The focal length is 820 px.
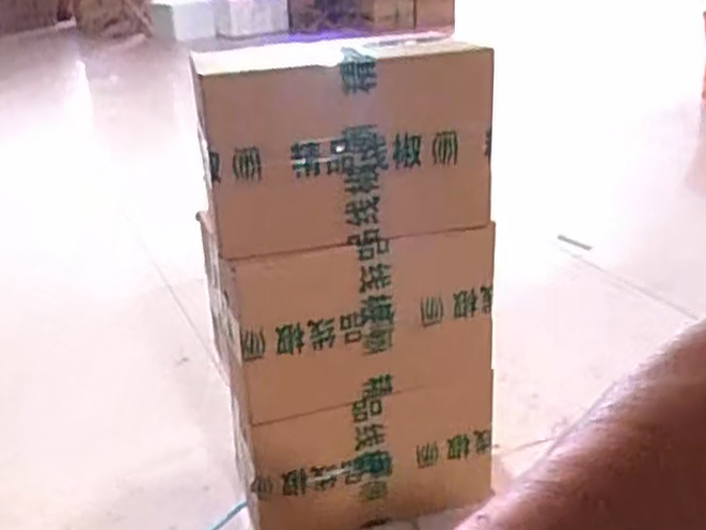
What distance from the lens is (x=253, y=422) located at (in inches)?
32.29

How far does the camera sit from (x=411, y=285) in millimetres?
781

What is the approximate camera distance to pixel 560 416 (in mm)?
1058

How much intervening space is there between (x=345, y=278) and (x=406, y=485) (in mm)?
267

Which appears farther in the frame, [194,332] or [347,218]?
[194,332]

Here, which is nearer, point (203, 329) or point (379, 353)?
point (379, 353)

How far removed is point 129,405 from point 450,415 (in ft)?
1.570

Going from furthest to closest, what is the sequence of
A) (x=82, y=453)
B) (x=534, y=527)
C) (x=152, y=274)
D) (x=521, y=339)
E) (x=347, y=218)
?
(x=152, y=274) > (x=521, y=339) > (x=82, y=453) > (x=347, y=218) > (x=534, y=527)

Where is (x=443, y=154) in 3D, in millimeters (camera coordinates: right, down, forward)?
(78, -96, 705)

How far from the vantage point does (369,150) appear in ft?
2.289

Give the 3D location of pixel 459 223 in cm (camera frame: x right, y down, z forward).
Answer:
(9.9, -3.8, 75.6)

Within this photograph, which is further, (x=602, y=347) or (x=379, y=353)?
(x=602, y=347)

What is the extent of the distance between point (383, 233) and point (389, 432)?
0.230 meters

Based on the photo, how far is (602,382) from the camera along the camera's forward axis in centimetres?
114.5

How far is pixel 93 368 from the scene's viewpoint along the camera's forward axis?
112.6 centimetres

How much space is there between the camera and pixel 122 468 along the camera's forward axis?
102.9 cm

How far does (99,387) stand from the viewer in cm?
111.6

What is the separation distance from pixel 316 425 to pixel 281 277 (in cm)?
17.3

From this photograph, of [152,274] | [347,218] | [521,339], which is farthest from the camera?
[152,274]

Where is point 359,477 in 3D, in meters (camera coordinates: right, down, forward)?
(0.007, 0.226, 0.868)

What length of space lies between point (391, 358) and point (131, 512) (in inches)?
14.55

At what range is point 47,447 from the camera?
103.9 cm

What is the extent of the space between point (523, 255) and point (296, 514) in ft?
2.114
